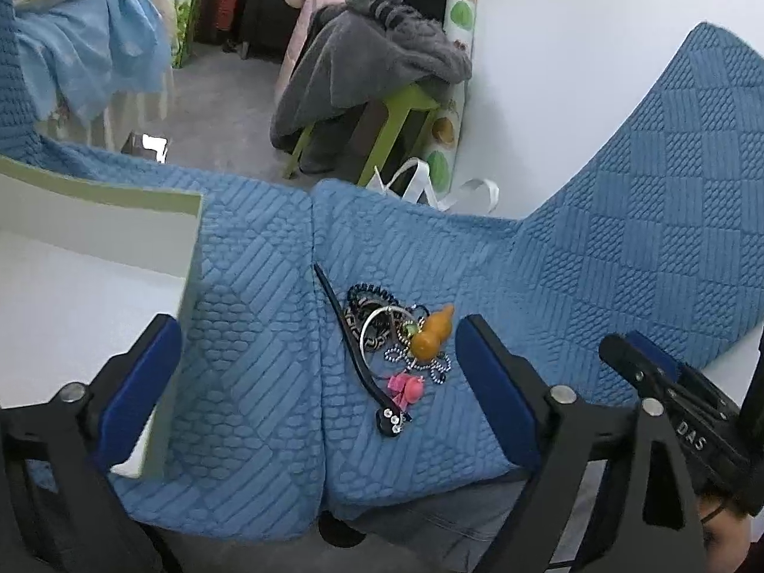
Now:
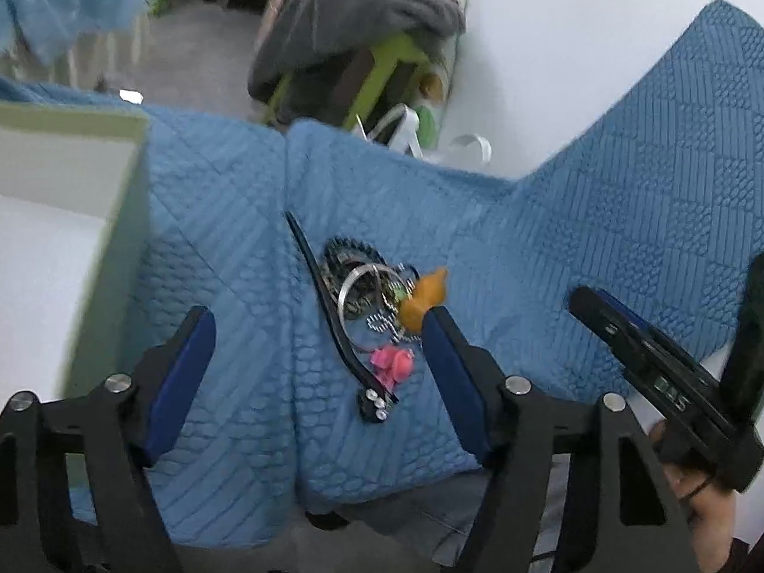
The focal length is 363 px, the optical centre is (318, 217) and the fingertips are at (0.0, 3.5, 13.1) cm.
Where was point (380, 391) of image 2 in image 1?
[396, 411]
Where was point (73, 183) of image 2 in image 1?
[135, 244]
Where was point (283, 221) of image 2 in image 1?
[311, 271]
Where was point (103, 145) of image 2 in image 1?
[165, 217]
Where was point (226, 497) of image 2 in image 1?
[267, 498]
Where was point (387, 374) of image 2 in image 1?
[401, 397]
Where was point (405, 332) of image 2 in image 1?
[417, 361]
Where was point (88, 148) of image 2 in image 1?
[152, 217]
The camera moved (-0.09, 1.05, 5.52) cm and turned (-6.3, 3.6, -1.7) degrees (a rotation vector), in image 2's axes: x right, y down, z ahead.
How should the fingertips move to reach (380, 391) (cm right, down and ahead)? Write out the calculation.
Same point in image 1: (396, 411)
Lens distortion: too large to triangulate
Estimated depth ≈ 22.9 cm
Right of the camera ≈ 4.3 cm
Down from the camera ≈ 12.1 cm
Offset = (right, down, depth) − fingertips = (4.3, 12.1, 22.9) − (0.0, 3.5, 13.1) = (4.3, 8.6, 9.8) cm
Between the fingers? no
